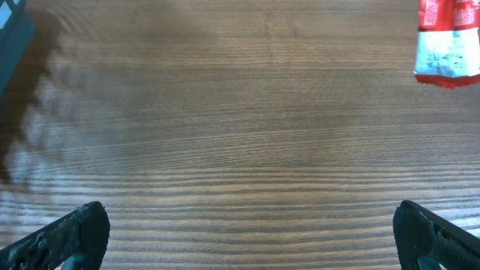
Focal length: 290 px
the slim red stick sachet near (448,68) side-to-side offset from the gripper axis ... right: 4.1 in
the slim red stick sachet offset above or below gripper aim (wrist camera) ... up: 1.2 in
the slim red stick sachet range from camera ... 5.8 in
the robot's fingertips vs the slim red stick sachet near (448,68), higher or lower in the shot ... lower
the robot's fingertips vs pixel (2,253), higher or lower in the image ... higher
